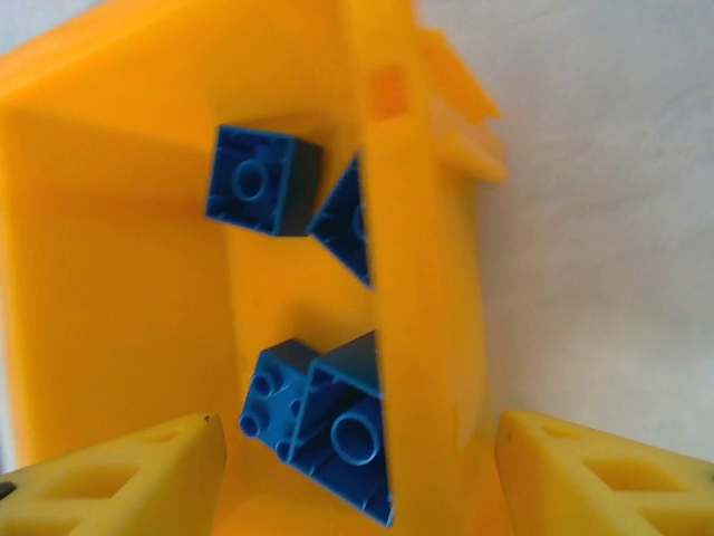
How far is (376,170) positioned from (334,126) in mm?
83

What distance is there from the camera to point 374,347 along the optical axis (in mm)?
127

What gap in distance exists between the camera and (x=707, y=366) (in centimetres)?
10.9

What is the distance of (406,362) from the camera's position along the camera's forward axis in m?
0.068

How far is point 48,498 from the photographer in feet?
0.198

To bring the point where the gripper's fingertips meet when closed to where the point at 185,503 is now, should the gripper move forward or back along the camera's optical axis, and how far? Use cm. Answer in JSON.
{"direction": "back", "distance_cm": 1.9}

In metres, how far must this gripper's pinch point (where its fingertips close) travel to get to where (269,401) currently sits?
0.057

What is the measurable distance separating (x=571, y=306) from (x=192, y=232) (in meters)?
0.127

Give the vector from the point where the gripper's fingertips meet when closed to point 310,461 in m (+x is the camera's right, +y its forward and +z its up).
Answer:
(-0.012, 0.023, -0.016)

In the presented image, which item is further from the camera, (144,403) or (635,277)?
(144,403)

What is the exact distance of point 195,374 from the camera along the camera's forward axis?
0.518 ft

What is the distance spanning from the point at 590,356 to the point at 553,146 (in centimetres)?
5.9

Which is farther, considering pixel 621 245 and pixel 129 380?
pixel 129 380

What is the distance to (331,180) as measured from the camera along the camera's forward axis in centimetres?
14.5

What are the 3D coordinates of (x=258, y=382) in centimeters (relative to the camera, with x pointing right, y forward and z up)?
(-3.0, 14.2, -3.7)

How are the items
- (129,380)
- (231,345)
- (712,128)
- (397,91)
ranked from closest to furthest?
1. (397,91)
2. (712,128)
3. (129,380)
4. (231,345)

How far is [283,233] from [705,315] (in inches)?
4.54

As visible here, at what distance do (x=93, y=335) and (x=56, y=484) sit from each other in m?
0.077

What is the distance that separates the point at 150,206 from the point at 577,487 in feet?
0.457

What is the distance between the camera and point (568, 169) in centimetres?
12.0

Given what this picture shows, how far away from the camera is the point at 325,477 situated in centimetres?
11.2

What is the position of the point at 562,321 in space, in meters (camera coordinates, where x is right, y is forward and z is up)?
(0.060, 0.124, -0.015)

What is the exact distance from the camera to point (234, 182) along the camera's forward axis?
0.434 ft

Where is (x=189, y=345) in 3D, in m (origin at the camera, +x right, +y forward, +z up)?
(-0.058, 0.156, -0.027)

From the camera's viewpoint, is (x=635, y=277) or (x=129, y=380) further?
(x=129, y=380)

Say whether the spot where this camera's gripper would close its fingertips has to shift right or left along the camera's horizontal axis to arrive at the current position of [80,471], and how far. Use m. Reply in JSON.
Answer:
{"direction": "left", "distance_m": 0.044}

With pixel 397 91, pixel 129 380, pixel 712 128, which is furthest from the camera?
pixel 129 380
